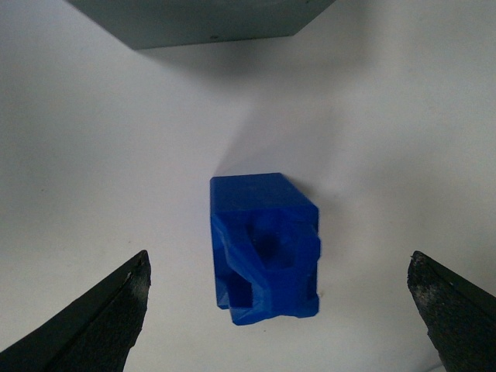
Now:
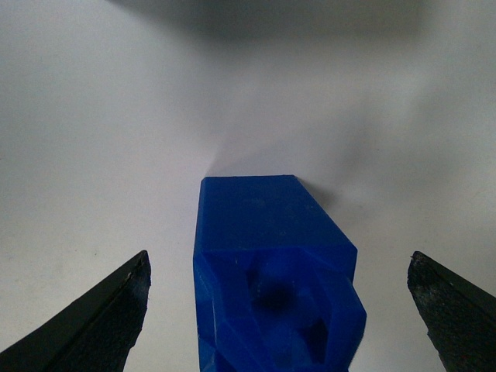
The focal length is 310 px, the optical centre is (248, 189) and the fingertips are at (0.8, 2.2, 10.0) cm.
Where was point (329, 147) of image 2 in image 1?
[306, 150]
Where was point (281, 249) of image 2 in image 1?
[266, 209]
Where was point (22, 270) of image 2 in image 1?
[73, 257]
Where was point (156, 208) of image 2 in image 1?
[176, 202]
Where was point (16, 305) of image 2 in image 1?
[68, 286]
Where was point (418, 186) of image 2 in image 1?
[379, 177]
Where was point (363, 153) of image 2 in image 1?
[333, 153]
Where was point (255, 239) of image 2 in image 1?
[250, 205]
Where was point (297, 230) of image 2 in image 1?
[278, 200]
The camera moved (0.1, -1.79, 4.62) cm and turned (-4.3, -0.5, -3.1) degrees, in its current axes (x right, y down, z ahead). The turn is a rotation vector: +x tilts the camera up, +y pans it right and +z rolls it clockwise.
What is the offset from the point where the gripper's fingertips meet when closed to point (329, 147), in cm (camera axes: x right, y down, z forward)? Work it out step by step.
Same point in image 1: (306, 150)
Lens distortion: small
Corrected for the turn = (306, 150) rotated by (4.3, 0.5, 3.1) degrees = (312, 129)
Parallax in y = 129 − 147 = -18 px
Pixels from centre = 129 − 189 = -60 px
Depth = (focal length × move down − pixels from centre × move ahead) ÷ parallax = (310 × (-1.79) − (-60) × 4.62) ÷ (-18) = (-554.9 − (-277.2)) ÷ (-18) = -277.7 ÷ (-18) = 15.4 cm
Right of the camera = (x − centre x) × depth ÷ focal length = (329 − 248) × 15.4 ÷ 310 = 4.0 cm
Down from the camera = (y − centre y) × depth ÷ focal length = (147 − 189) × 15.4 ÷ 310 = -2.1 cm
Offset = (right, down, depth) − fingertips = (4.0, -2.1, 15.4) − (0.8, 2.2, 10.0) = (3.2, -4.3, 5.4) cm
Between the fingers? no
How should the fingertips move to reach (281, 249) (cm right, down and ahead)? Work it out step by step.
Same point in image 1: (266, 209)
Lens distortion: small
Corrected for the turn = (266, 209) rotated by (4.3, 0.5, 3.1) degrees = (268, 187)
Parallax in y = 187 − 249 = -62 px
Pixels from centre = 187 − 189 = -2 px
Depth = (focal length × move down − pixels from centre × move ahead) ÷ parallax = (310 × (-1.79) − (-2) × 4.62) ÷ (-62) = (-554.9 − (-9.24)) ÷ (-62) = -545.66 ÷ (-62) = 8.8 cm
Right of the camera = (x − centre x) × depth ÷ focal length = (281 − 248) × 8.8 ÷ 310 = 0.9 cm
Down from the camera = (y − centre y) × depth ÷ focal length = (249 − 189) × 8.8 ÷ 310 = 1.7 cm
Offset = (right, down, depth) − fingertips = (0.9, 1.7, 8.8) − (0.8, 2.2, 10.0) = (0.1, -0.5, -1.2) cm
Between the fingers? maybe
